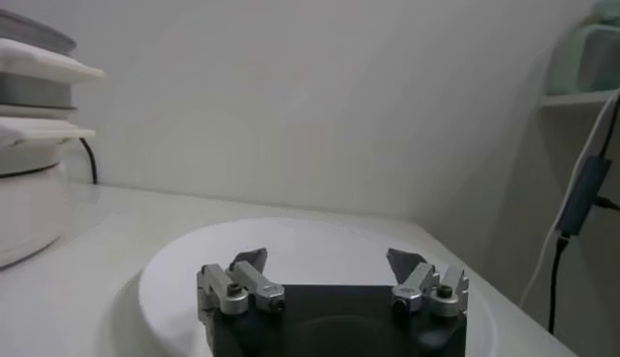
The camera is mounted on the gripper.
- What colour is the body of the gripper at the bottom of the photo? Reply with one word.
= Black
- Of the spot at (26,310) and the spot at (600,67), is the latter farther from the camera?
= Yes.
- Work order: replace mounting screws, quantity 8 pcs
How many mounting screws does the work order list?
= 8 pcs
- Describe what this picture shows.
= A robot gripper is held over a round white surface on a white counter, with stacked items on the left and cables hanging by a shelf on the right.
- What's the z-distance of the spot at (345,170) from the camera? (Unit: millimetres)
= 682
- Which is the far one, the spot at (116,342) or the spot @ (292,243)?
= spot @ (292,243)
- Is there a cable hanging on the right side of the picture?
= Yes, there is.
